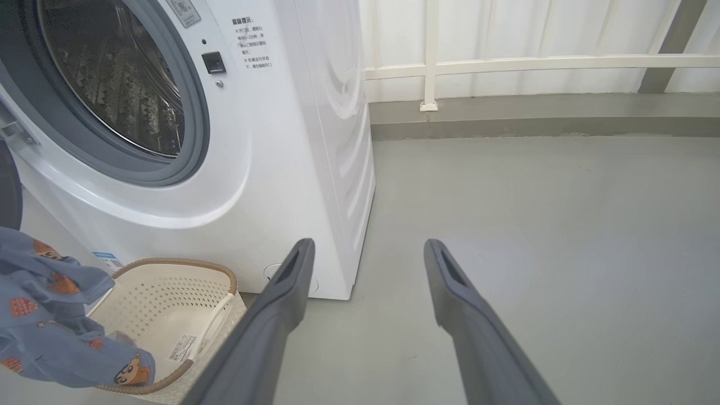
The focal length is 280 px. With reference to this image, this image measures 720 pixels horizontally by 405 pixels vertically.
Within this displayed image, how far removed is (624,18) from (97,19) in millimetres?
1477

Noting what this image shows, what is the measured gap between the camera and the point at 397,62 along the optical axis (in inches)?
43.31

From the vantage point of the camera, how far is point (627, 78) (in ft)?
3.46

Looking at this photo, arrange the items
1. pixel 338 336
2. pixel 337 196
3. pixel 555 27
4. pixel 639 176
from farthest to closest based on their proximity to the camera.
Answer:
pixel 555 27 → pixel 639 176 → pixel 338 336 → pixel 337 196

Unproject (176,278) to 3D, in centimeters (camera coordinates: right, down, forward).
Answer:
(-37.4, 15.8, 55.9)

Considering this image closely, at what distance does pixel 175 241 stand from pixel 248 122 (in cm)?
31.9

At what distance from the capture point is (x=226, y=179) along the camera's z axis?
417mm

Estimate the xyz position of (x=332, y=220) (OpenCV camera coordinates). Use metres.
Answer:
(-0.042, 0.030, 0.434)

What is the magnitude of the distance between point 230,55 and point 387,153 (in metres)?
0.80

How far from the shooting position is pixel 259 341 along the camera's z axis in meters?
0.06

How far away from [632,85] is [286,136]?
4.752 ft

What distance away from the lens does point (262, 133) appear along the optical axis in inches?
13.37

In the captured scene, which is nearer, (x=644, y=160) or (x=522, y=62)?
(x=644, y=160)

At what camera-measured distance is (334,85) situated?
416mm

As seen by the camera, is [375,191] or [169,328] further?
[375,191]

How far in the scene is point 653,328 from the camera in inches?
17.50

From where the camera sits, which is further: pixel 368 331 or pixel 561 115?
pixel 561 115

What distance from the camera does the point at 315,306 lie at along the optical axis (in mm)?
574

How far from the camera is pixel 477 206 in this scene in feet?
2.49

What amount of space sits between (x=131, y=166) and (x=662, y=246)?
105.4 cm

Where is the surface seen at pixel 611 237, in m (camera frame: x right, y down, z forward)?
(0.573, 0.081, 0.610)

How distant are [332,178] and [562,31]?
108.0 cm

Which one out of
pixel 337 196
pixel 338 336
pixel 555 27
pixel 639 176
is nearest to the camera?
pixel 337 196
